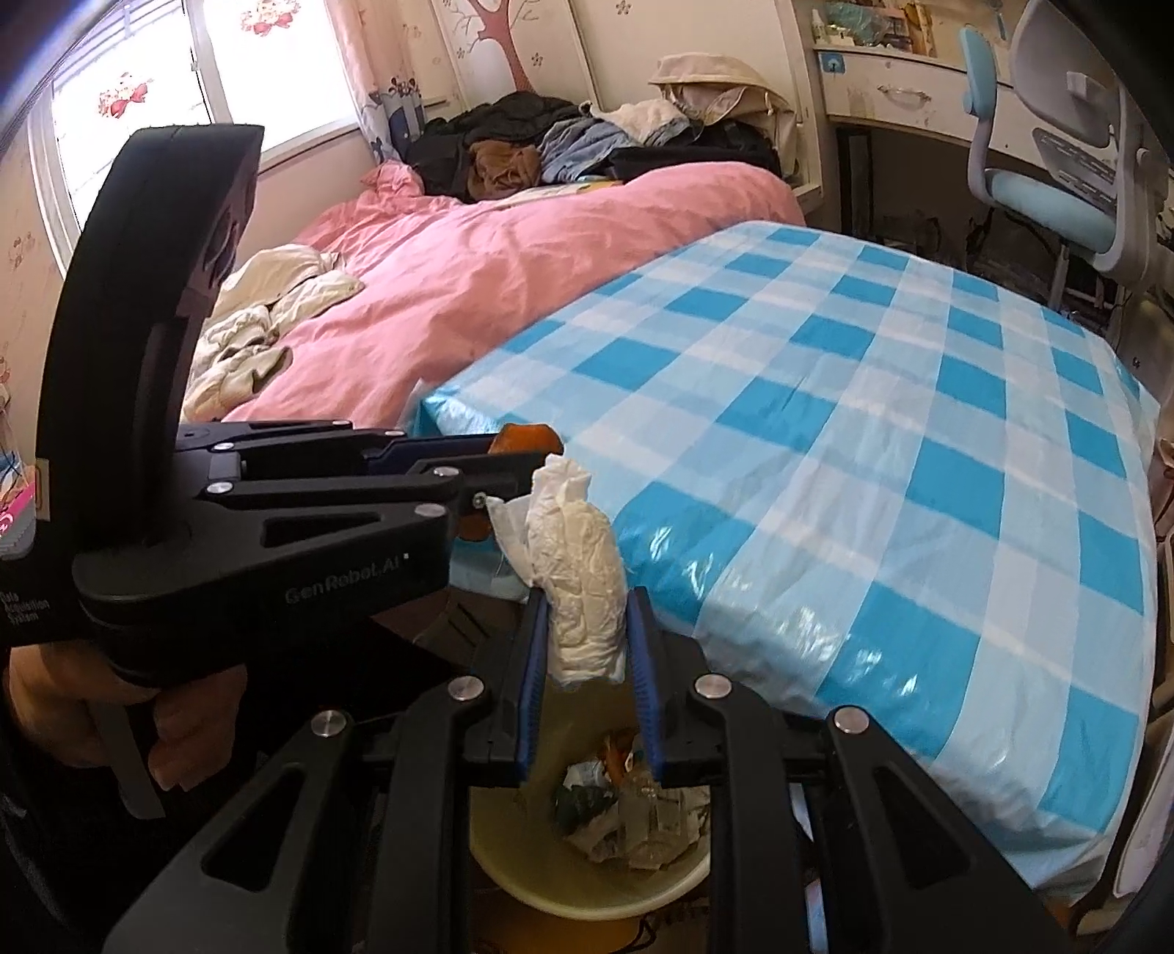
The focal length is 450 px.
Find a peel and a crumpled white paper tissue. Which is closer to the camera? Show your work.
Peel: pixel (525, 437), depth ≈ 15.8 cm
Crumpled white paper tissue: pixel (580, 588), depth ≈ 11.5 cm
Compare the depths: 11.5 < 15.8
Closer: crumpled white paper tissue
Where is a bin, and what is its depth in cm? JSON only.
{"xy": [529, 874], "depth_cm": 26.5}
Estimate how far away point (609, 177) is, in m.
0.753
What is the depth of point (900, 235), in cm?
96.5
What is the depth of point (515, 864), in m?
0.264
